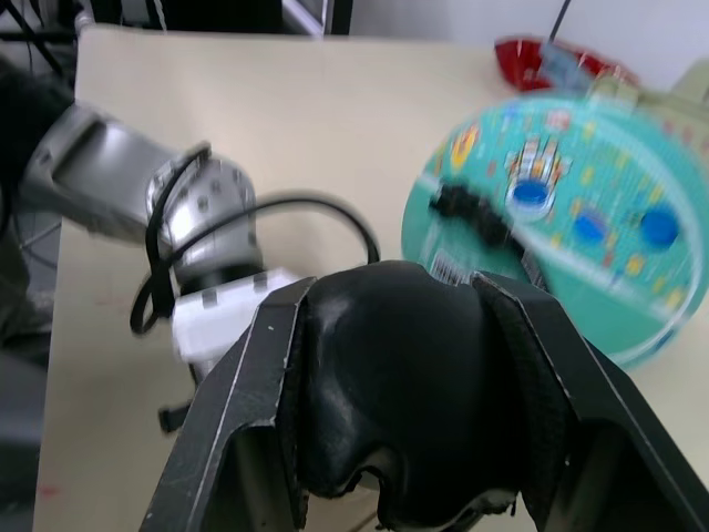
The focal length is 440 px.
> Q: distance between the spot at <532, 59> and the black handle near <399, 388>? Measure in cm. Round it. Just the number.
78
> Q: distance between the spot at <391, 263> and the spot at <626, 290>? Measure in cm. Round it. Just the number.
15
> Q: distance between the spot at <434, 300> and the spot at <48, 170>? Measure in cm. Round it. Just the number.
23
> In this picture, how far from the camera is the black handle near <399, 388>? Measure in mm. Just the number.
66
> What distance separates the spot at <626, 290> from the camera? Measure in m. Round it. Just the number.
0.19
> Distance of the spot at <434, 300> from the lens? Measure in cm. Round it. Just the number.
8
